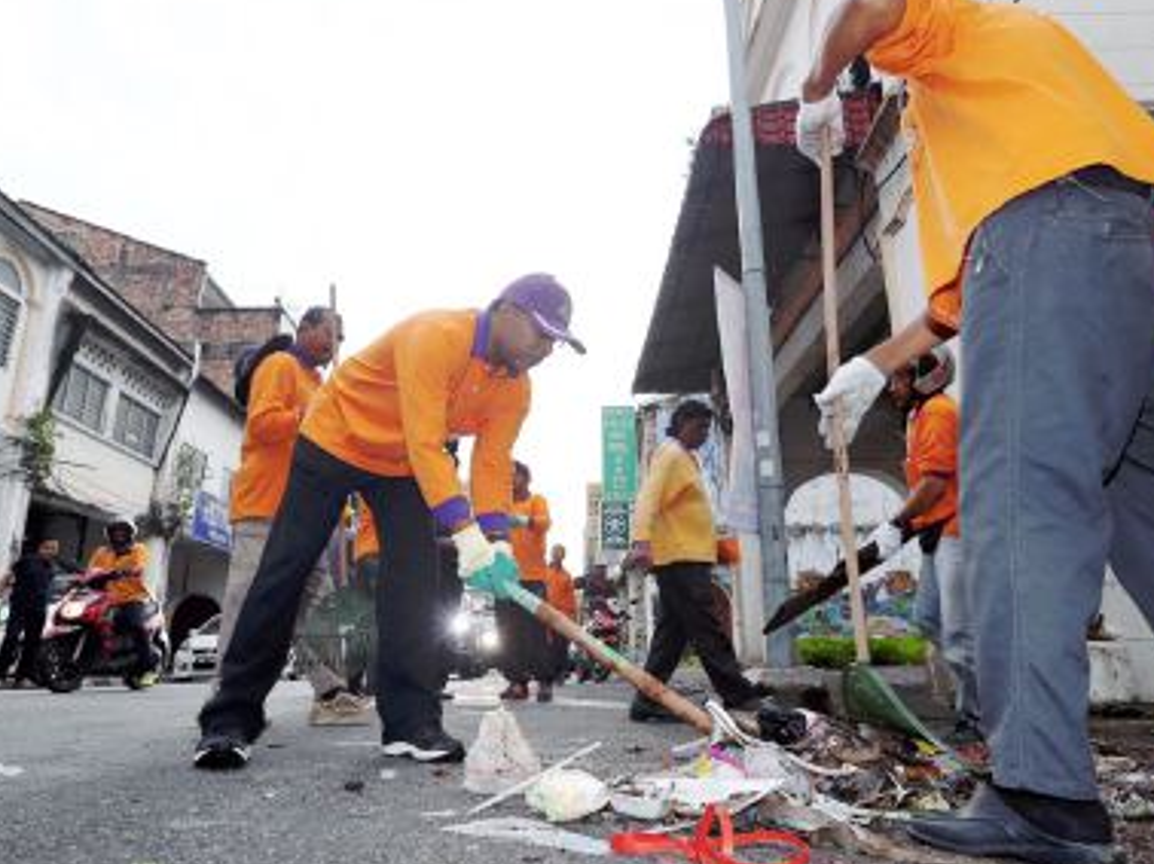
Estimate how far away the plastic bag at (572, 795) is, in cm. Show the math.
Edges: (524, 800), (609, 789)
Actual span ≈ 19.6 cm
Span in pixels = √((609 − 524)² + (800 − 789)²) = 86 px
Focal length ≈ 860 px
Distance from the camera = focal length × actual span ÷ span in pixels = 860 × 19.6 ÷ 86 = 196.0 cm
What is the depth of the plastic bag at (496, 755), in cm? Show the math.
Edges: (501, 704), (501, 793)
Actual span ≈ 25.1 cm
Span in pixels = 793 − 704 = 89 px
Distance from the camera = focal length × actual span ÷ span in pixels = 860 × 25.1 ÷ 89 = 242.5 cm
